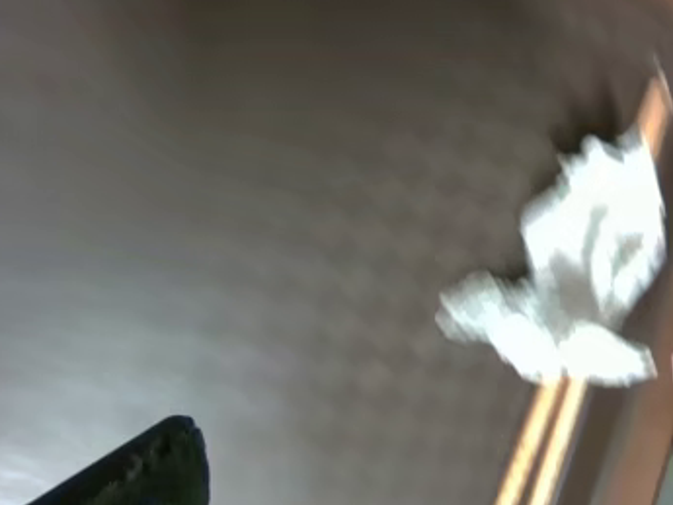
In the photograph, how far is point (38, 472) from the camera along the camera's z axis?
0.224m

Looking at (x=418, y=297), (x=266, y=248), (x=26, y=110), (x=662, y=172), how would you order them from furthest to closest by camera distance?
1. (x=662, y=172)
2. (x=418, y=297)
3. (x=266, y=248)
4. (x=26, y=110)

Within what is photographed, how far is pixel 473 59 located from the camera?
238mm

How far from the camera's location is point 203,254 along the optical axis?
0.225 metres

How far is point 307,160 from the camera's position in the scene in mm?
228

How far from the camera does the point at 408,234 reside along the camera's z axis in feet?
0.801

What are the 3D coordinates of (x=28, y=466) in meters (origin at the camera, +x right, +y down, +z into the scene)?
(-0.097, 0.068, 0.223)

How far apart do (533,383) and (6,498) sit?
0.651 ft

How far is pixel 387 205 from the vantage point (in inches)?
9.44

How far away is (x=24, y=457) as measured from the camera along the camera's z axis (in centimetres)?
22.2

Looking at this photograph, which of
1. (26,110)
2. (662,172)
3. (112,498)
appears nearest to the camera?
(112,498)

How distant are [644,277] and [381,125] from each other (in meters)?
0.153

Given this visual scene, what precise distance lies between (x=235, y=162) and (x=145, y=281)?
0.160ft

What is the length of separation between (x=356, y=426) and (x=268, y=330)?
54mm

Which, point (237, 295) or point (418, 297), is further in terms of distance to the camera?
point (418, 297)

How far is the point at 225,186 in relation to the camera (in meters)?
0.222

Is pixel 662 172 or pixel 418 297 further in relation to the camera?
pixel 662 172

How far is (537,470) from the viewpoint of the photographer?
0.283 m

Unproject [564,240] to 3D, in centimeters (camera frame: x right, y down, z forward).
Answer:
(8.8, -0.4, 23.4)

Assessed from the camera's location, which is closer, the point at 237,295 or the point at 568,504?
the point at 237,295

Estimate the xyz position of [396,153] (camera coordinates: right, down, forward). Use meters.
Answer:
(0.023, -0.037, 0.236)

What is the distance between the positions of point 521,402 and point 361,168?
12.9cm

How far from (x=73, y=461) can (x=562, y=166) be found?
8.32 inches
